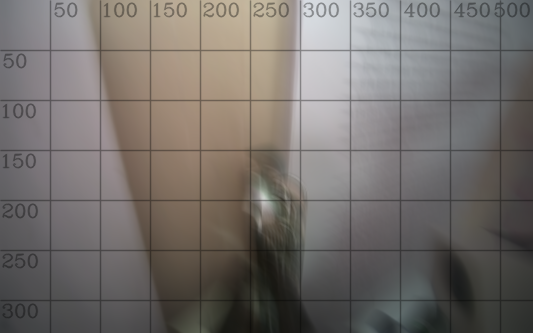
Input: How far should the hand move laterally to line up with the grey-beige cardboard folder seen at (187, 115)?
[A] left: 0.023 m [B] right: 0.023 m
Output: A
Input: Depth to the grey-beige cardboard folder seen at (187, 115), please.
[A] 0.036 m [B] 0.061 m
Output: B
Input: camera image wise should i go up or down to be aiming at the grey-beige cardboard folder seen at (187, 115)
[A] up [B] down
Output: A
